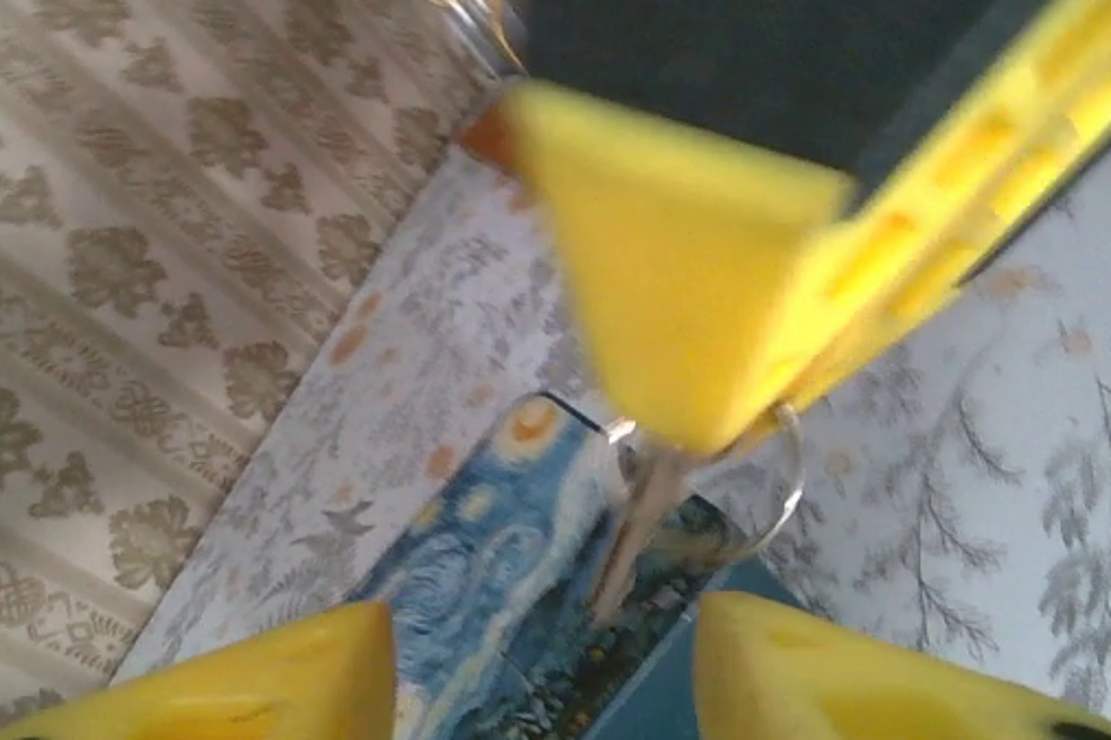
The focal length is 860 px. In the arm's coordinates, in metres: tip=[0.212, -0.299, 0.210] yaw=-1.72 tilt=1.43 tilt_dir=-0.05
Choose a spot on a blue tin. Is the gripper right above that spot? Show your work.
Blue tin: pixel (480, 616)
Where the gripper would land: below the image
Error right in the image ≈ -0.106 m
Error up in the image ≈ 0.113 m
Image right, in the arm's axes = (cos(yaw), sin(yaw)) = (cos(-1.72), sin(-1.72)) = (-0.149, -0.989)
Image up, in the arm's axes = (-sin(yaw), cos(yaw)) = (0.989, -0.149)
Move = error right × image right + error up × image up = -0.106 × (-0.149, -0.989) + 0.113 × (0.989, -0.149) = (0.128, 0.088) m
Target = tip + move = (0.212, -0.299) + (0.128, 0.088) = (0.340, -0.211) m
Length of the move = √(0.128² + 0.088²) = 0.155 m
Lined up (within 0.02 m)? 0.155 ≥ 0.02, so no
